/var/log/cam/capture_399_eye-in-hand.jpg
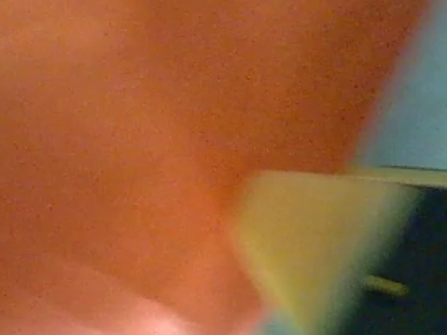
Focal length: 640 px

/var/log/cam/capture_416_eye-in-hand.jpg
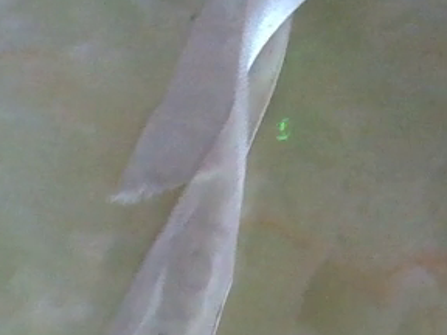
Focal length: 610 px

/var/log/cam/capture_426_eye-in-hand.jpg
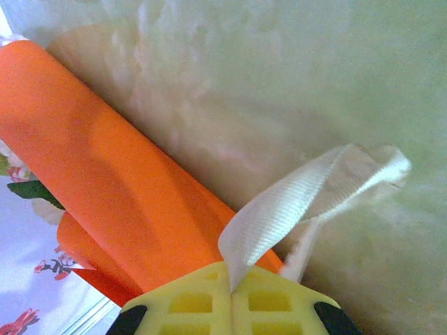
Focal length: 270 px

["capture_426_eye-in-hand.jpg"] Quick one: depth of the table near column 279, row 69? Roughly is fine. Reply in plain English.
About 0.10 meters.
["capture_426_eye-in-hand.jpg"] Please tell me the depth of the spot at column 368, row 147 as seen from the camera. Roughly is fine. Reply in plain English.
The camera is 0.09 meters from the spot at column 368, row 147.
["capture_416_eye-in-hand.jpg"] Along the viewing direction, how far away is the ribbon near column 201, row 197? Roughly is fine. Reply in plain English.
That's 0.14 meters.
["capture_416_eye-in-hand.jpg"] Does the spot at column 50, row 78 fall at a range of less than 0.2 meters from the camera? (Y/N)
Y.
